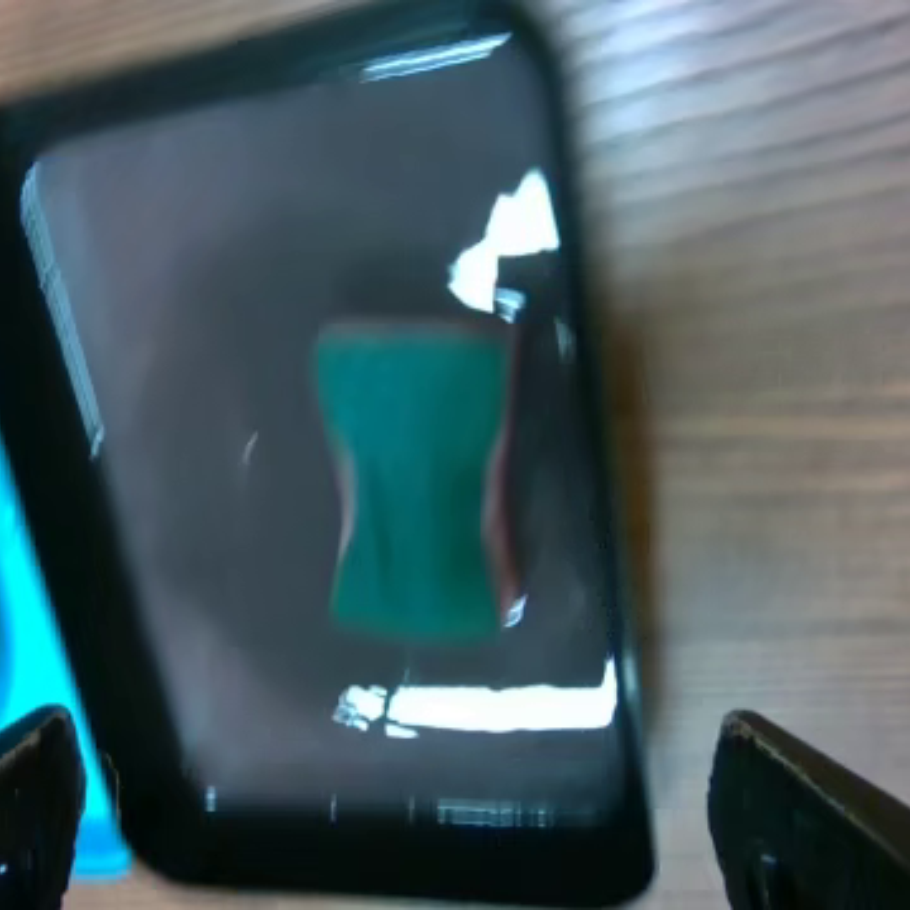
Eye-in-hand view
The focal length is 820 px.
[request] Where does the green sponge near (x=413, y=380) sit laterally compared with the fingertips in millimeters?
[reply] Right by 5 millimetres
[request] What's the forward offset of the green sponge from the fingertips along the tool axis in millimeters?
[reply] 146 millimetres
